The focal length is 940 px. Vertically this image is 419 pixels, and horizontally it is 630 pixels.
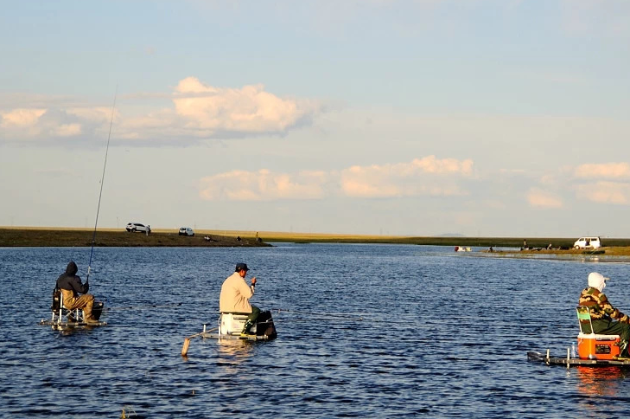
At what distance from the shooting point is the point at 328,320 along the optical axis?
1702 inches

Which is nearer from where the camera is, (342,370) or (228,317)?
(342,370)

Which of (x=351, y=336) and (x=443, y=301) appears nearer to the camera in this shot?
(x=351, y=336)

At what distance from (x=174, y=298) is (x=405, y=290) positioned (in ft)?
63.7

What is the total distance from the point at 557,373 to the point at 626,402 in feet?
14.0

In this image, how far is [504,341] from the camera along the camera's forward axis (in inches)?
1377

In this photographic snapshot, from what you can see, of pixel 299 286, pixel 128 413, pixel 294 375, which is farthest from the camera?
pixel 299 286

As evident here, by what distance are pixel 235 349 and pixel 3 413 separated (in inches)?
463

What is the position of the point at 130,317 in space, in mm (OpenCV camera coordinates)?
(-8462, 4951, 43305)

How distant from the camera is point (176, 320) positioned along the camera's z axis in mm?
42339

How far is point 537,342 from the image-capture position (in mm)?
35001

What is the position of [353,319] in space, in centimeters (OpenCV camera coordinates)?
(179, 519, 4421)

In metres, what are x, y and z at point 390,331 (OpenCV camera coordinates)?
(3.13, 5.06, 39.10)

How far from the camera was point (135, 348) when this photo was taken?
3156cm

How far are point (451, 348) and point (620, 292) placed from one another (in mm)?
39349

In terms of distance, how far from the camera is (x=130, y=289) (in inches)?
2584

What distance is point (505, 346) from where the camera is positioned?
3321 cm

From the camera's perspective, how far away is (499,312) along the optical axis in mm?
48860

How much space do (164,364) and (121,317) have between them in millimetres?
16378

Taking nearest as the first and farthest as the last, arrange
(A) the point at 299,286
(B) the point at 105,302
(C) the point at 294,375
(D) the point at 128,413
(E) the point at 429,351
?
(D) the point at 128,413 < (C) the point at 294,375 < (E) the point at 429,351 < (B) the point at 105,302 < (A) the point at 299,286

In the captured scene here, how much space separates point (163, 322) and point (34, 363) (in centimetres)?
1404

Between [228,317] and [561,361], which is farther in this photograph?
[228,317]

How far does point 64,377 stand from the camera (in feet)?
81.4
